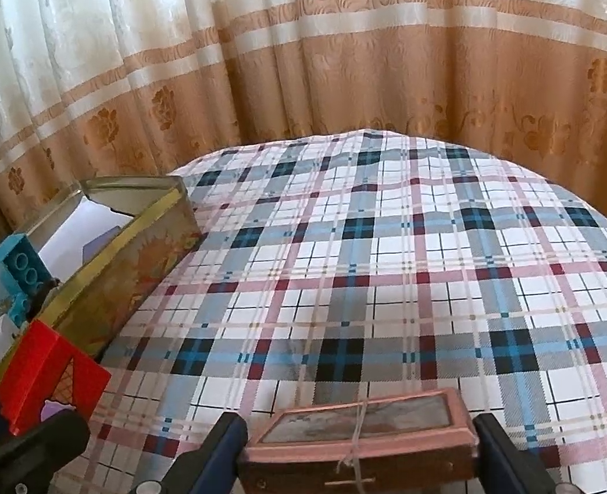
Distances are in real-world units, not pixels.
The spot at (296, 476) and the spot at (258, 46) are 22.5 in apart.
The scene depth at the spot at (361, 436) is 3.6 in.
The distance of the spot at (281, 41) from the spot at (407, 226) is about 16.2 in.
